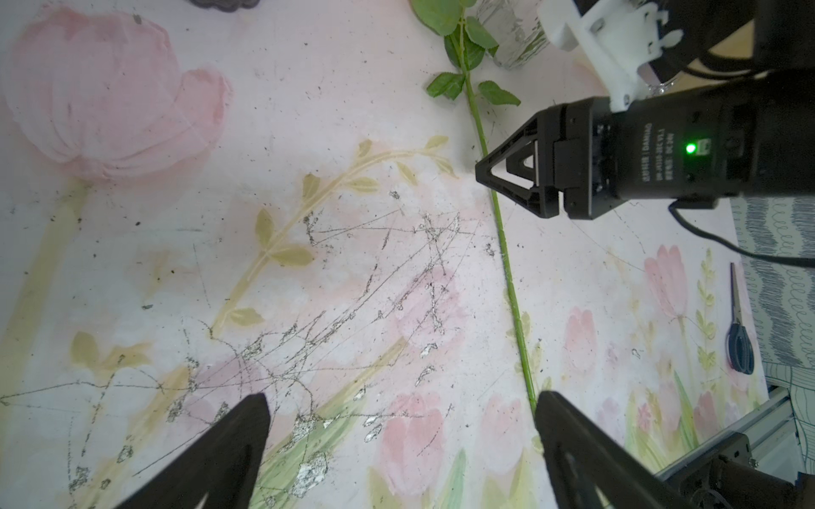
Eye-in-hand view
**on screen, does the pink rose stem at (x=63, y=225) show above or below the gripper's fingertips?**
In the picture, the pink rose stem at (x=63, y=225) is above the gripper's fingertips.

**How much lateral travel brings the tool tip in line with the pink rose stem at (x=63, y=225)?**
From here, 7.7 inches to the left.

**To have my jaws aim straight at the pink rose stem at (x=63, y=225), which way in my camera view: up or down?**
Nudge it up.

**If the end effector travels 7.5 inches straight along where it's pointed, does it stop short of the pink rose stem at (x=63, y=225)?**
No

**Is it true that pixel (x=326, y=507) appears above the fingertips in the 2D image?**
No.

